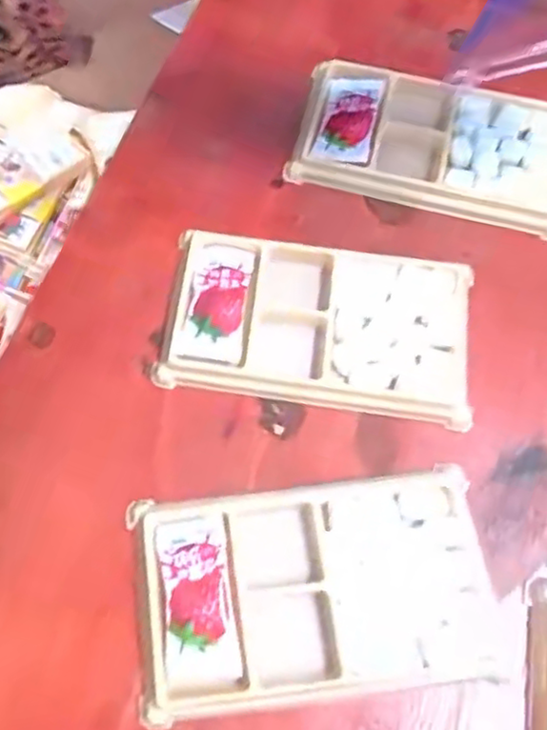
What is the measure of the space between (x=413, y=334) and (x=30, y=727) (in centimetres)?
21.8

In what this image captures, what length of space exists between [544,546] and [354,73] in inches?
9.89

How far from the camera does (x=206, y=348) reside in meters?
0.29

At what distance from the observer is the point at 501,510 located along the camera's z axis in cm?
28.7

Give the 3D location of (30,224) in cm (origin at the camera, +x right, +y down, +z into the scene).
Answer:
(-21.3, -12.3, 55.1)

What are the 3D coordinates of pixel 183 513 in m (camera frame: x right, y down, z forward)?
(-0.037, 0.059, 0.266)

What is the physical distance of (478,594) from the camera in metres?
0.27

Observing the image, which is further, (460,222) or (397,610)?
(460,222)

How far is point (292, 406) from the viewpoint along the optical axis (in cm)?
29.5

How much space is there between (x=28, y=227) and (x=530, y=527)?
0.45 metres

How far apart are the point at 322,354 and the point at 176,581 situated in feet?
0.38

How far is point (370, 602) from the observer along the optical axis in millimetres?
262

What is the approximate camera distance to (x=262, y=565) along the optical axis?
0.862 ft

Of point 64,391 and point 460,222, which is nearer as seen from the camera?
point 64,391

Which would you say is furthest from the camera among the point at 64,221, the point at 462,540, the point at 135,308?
the point at 64,221

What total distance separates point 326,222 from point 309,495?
138 millimetres

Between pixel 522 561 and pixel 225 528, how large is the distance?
118mm

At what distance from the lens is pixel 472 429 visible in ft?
0.98

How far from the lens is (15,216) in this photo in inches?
21.56

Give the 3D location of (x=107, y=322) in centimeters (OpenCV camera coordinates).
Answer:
(-7.9, -2.0, 30.5)

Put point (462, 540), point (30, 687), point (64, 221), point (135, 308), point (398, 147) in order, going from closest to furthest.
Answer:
point (30, 687) → point (462, 540) → point (135, 308) → point (398, 147) → point (64, 221)

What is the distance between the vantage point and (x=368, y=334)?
30.3cm

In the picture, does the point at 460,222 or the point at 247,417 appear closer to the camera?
the point at 247,417
